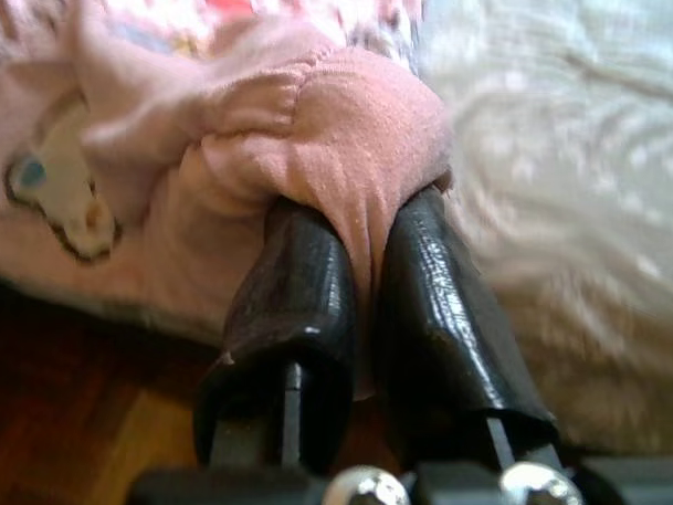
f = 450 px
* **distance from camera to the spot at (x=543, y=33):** 57.0cm
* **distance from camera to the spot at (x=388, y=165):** 6.6cm
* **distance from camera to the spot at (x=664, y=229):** 43.0cm
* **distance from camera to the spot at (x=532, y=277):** 39.7cm
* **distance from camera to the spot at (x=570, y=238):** 41.4cm
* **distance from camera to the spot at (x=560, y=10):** 60.2cm
